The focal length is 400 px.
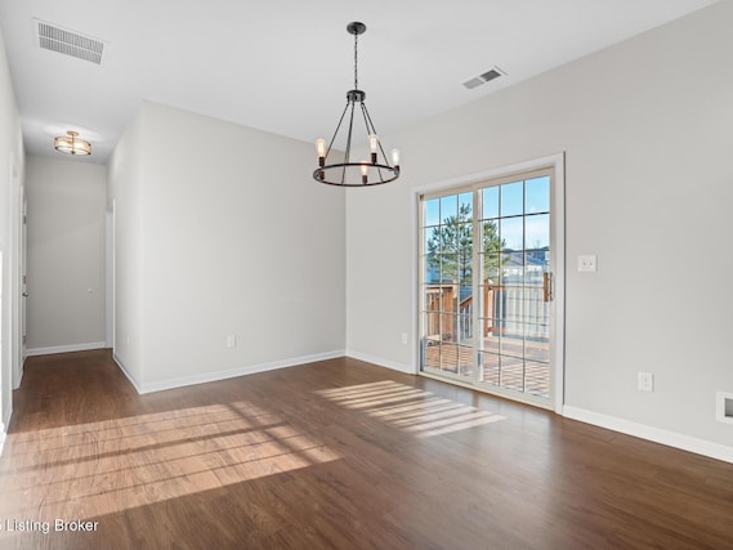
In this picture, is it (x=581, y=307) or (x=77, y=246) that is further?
(x=77, y=246)

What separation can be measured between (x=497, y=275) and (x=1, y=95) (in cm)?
419

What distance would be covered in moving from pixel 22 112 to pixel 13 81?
838mm

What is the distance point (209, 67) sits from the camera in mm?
3354

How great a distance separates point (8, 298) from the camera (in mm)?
3154

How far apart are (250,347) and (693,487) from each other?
405cm

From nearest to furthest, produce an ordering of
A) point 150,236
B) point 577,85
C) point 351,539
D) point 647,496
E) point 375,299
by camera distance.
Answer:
point 351,539 → point 647,496 → point 577,85 → point 150,236 → point 375,299

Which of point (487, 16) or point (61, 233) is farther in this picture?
point (61, 233)

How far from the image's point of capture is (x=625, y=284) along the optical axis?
117 inches

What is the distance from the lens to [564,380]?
3.31m

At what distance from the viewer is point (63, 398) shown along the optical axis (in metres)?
3.73

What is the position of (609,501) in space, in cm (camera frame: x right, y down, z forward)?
(126, 118, 206)

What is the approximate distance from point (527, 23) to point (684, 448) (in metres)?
3.09

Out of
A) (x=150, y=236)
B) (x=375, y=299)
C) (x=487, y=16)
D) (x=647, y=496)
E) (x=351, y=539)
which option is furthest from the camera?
(x=375, y=299)

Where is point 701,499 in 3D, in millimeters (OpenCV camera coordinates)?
(1758, 1177, 2084)

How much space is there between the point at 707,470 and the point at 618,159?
214 centimetres

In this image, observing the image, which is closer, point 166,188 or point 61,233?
point 166,188

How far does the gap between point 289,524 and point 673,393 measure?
104 inches

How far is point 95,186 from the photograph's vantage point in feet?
20.2

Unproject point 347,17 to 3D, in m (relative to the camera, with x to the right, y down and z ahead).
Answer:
(-0.13, -1.76, 2.70)

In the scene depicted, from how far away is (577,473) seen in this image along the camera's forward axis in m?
2.36

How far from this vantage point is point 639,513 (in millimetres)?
1965

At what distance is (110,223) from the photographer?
6194 millimetres
